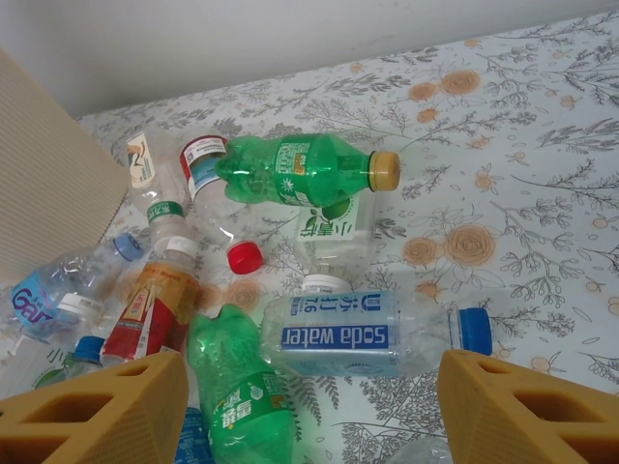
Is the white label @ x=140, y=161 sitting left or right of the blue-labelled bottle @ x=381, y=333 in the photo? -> left
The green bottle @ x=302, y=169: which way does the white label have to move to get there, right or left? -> right
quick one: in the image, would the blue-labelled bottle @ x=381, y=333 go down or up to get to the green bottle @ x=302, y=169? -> up
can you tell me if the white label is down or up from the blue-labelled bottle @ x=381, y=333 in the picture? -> up
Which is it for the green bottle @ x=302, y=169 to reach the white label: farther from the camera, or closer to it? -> farther
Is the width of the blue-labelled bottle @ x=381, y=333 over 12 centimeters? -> no
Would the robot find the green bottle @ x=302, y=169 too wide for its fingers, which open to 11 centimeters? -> no
